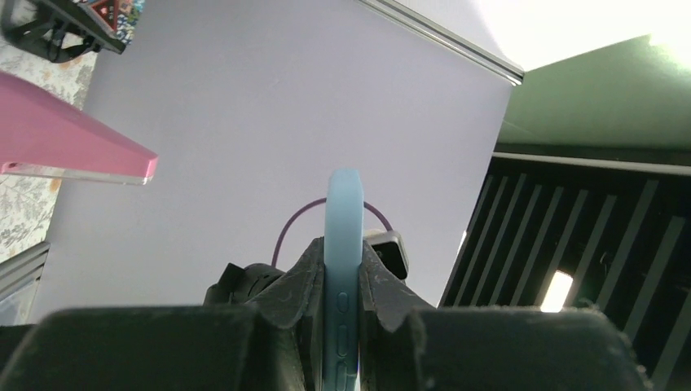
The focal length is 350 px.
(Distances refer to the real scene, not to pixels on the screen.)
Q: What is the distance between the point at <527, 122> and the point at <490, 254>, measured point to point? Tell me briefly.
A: ~95 centimetres
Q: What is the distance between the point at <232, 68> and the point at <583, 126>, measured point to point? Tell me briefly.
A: ~165 centimetres
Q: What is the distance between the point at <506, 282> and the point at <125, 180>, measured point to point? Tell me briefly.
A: ~229 centimetres
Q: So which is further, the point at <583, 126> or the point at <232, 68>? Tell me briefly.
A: That would be the point at <583, 126>.
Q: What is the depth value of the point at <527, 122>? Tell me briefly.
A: About 191 centimetres.
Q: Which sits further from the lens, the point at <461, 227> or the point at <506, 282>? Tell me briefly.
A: The point at <506, 282>, I'd say.
